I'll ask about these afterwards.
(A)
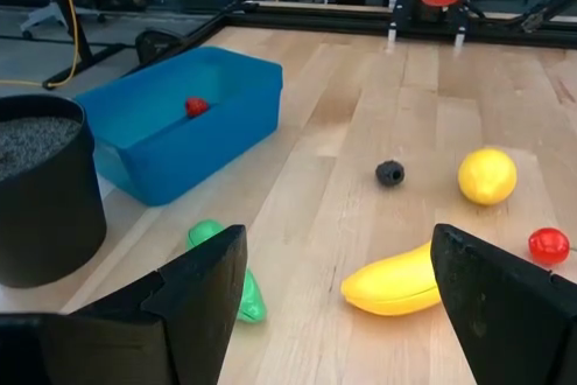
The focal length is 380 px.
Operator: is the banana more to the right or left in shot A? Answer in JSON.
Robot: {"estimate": "right"}
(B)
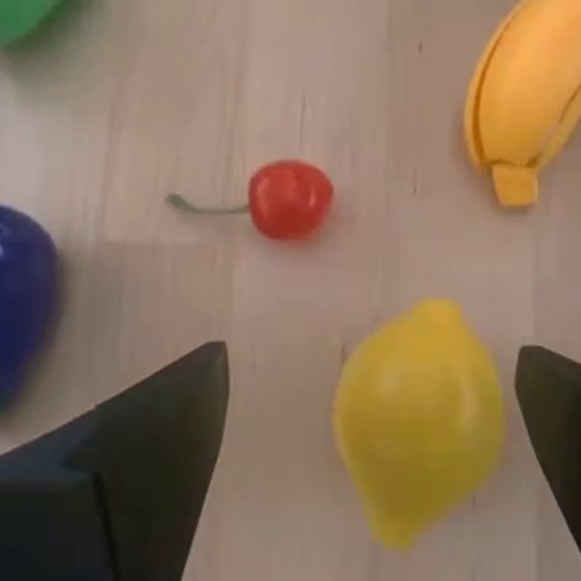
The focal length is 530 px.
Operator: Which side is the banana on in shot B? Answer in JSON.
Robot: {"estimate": "right"}
